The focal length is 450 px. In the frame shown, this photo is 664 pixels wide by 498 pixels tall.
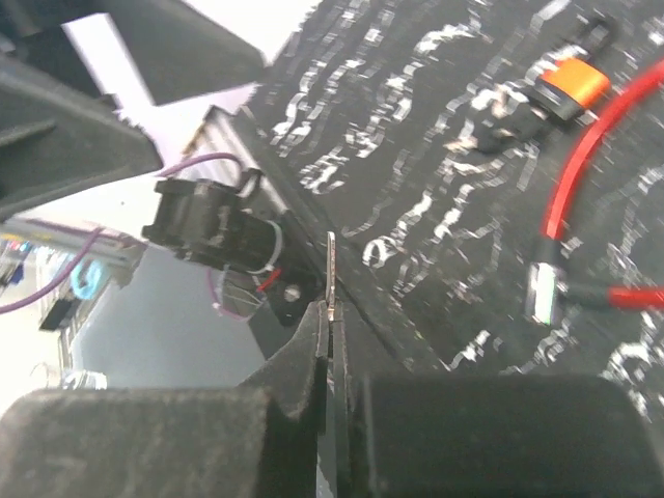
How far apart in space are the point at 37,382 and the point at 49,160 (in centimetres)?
92.3

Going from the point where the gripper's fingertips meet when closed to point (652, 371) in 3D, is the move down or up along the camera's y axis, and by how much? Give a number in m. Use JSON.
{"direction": "down", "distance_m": 0.055}

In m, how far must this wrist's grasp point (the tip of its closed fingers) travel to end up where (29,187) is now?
0.118

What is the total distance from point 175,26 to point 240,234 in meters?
0.262

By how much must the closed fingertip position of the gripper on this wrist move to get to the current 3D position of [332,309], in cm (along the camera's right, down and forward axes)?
(-0.1, -0.2, -1.4)

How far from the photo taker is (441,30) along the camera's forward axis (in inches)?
18.00

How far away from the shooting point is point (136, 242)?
0.777 metres

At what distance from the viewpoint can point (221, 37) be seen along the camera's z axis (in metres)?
0.213

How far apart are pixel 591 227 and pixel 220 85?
0.264m

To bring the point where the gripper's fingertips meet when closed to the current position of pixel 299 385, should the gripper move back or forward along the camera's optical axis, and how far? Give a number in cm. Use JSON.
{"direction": "back", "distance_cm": 7.0}

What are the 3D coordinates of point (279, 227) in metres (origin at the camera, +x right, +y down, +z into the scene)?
(-0.061, -0.025, 0.528)

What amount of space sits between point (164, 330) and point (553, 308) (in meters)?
0.535

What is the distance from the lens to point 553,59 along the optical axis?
0.367 meters

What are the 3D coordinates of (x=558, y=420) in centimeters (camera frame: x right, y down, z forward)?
(1.6, 1.2, 3.2)

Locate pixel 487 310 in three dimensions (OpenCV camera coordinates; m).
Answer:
(0.121, 0.048, 0.348)

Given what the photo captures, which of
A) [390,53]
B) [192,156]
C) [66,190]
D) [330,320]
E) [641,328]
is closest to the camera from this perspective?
[330,320]

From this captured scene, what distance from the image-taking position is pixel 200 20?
21.1cm

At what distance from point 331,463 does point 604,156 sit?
33.9 centimetres

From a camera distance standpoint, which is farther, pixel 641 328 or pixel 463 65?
pixel 463 65

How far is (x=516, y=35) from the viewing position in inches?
15.65

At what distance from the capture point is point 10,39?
0.662 ft

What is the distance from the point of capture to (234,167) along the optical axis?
2.136ft

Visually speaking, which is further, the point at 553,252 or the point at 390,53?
the point at 390,53

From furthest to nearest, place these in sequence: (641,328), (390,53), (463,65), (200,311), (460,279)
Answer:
(200,311) > (390,53) > (463,65) > (460,279) > (641,328)

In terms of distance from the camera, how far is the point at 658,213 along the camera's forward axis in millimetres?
289

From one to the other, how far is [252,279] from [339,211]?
0.474 ft

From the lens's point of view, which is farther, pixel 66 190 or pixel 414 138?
pixel 414 138
